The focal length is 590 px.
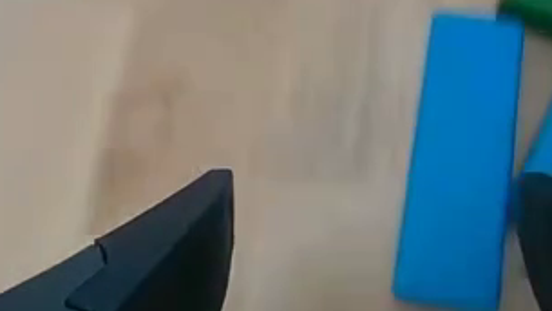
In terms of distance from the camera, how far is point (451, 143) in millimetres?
142

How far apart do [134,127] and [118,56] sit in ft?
0.079

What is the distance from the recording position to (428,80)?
147mm

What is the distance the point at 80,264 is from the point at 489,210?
9.6 cm

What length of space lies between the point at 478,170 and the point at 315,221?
45 millimetres

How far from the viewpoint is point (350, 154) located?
161 mm

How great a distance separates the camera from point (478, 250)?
13.4 cm

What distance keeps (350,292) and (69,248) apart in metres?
0.078

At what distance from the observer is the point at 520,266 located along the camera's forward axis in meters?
0.146

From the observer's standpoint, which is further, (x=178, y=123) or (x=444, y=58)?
(x=178, y=123)

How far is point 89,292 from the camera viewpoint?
6.6 cm

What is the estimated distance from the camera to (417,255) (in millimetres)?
137

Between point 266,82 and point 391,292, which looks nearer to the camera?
point 391,292

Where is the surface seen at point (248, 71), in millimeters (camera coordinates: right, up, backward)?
(-8, 25, -174)

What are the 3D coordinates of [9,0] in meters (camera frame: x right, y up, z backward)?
(-0.087, 0.051, -0.195)

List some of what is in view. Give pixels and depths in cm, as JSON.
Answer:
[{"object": "blue block", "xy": [456, 163], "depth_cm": 14.0}]

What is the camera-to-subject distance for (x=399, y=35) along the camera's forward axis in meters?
0.168

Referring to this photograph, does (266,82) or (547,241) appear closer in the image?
(547,241)
